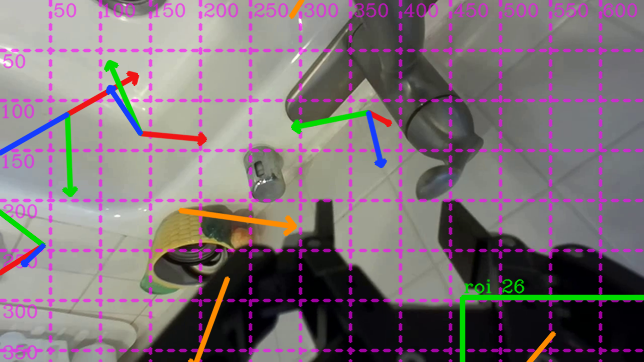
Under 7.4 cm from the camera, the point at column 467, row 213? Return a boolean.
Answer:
False
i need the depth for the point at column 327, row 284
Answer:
Around 9.5 cm.
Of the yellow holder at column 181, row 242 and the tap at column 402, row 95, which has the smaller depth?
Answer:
The tap.
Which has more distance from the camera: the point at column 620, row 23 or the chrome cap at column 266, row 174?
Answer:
The chrome cap at column 266, row 174.
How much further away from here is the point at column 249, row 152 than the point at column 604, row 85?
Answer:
Around 20.0 cm.
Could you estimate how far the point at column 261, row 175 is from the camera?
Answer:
Around 43.9 cm.
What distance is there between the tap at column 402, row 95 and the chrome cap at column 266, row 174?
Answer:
Around 20.5 cm.
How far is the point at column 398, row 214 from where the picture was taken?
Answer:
Around 37.8 cm.
